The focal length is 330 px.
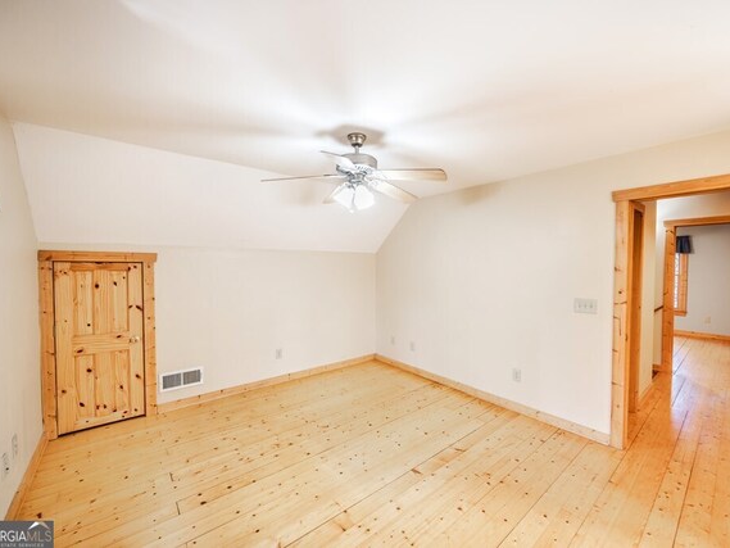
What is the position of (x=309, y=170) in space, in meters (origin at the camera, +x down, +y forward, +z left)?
(-1.01, 3.26, 0.53)

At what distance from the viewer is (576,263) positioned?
9.47 feet

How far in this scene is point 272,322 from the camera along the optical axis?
14.2ft

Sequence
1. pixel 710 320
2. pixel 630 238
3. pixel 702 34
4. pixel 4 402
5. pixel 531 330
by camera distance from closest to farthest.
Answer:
pixel 702 34
pixel 4 402
pixel 630 238
pixel 531 330
pixel 710 320

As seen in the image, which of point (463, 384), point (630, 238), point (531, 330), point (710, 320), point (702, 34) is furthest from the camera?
point (710, 320)

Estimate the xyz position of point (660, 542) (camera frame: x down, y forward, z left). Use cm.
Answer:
(148, 174, -163)

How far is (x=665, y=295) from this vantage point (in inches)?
178

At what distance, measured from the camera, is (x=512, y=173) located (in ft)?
10.6

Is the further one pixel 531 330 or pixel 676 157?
pixel 531 330

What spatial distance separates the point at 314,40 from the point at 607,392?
3.29 metres

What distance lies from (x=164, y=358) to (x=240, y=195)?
1.88m

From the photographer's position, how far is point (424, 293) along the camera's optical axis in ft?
14.6

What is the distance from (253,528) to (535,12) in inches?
113

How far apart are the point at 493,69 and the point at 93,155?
2.89 m

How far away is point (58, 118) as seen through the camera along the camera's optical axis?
2.24 m

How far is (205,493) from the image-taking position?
7.53 feet

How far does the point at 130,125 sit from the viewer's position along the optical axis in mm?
2302

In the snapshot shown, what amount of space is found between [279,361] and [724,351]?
7382 mm

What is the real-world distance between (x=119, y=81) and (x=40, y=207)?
177cm

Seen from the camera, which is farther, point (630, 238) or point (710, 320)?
point (710, 320)

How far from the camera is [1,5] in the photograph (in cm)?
126

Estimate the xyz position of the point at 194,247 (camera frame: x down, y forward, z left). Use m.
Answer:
(-0.29, 3.72, 1.85)
